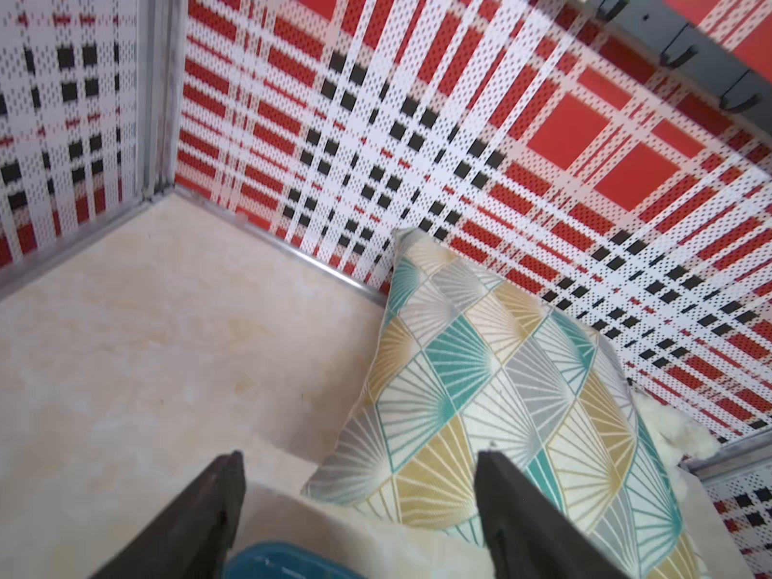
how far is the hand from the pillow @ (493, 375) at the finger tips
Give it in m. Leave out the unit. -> 0.267
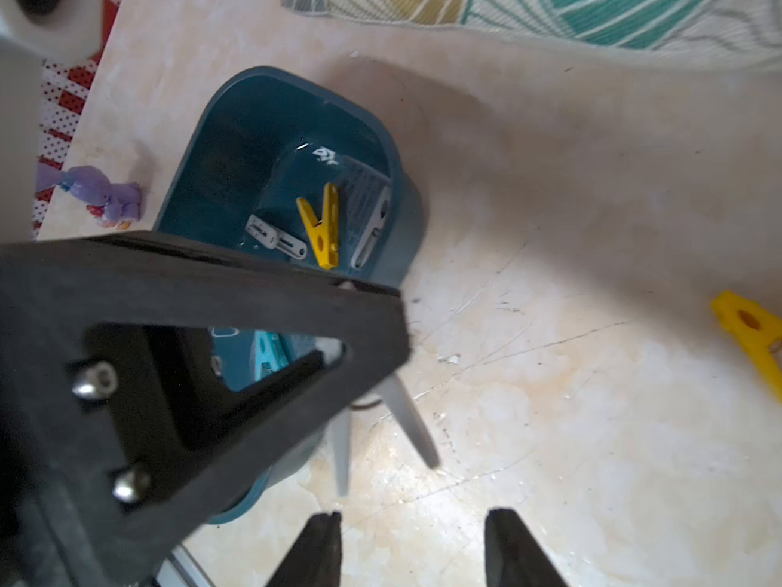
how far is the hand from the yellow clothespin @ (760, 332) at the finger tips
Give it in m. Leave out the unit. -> 0.183
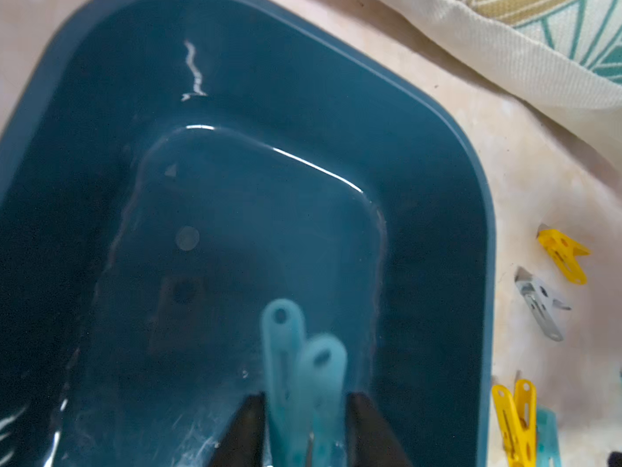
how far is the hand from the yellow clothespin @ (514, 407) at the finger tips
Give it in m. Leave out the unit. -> 0.180
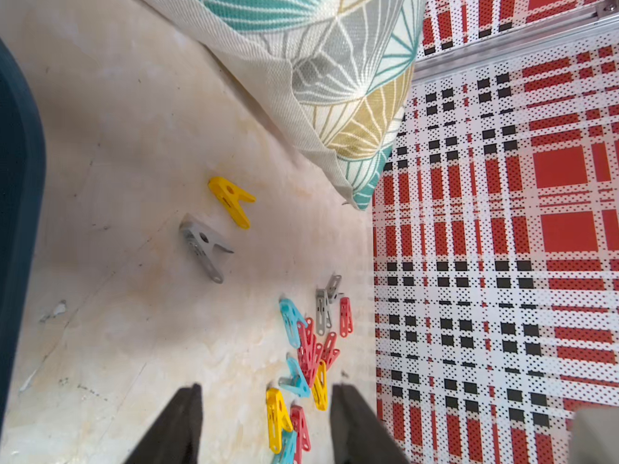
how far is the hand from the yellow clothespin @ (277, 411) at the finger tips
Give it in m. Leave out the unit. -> 0.249
